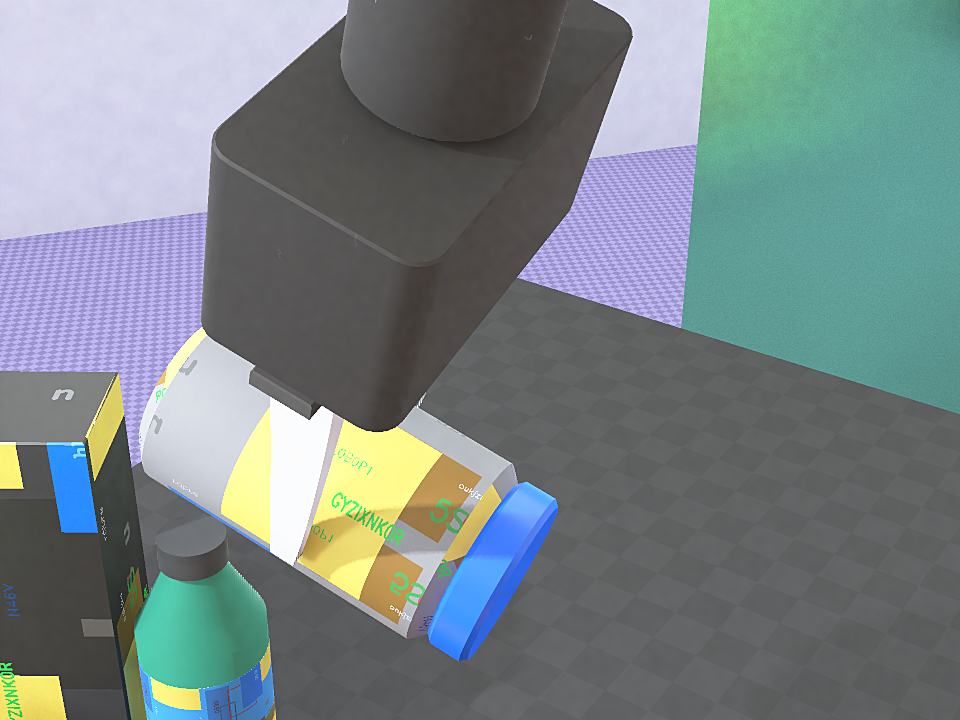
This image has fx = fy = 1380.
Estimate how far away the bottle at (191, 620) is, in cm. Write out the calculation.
Actual size ≈ 5.7 cm
Edges: (134, 625), (266, 614)
Apparent size = sqrt((266 - 134)^2 + (625 - 614)^2) = 132 px
Depth = focal length * actual size / apparent size = 1380 * 5.7 / 132 = 59.6 cm
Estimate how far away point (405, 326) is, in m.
0.303
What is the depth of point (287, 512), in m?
0.410
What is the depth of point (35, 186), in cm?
311.0
